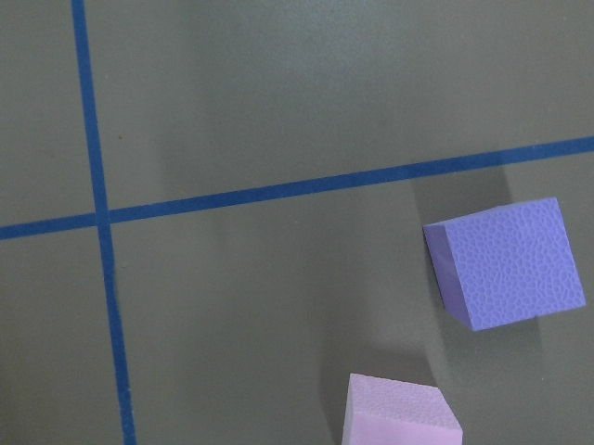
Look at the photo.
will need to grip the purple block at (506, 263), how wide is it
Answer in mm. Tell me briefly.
The breadth of the purple block at (506, 263) is about 77 millimeters.
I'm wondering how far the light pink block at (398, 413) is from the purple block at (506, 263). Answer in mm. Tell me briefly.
The purple block at (506, 263) and the light pink block at (398, 413) are 103 millimeters apart.
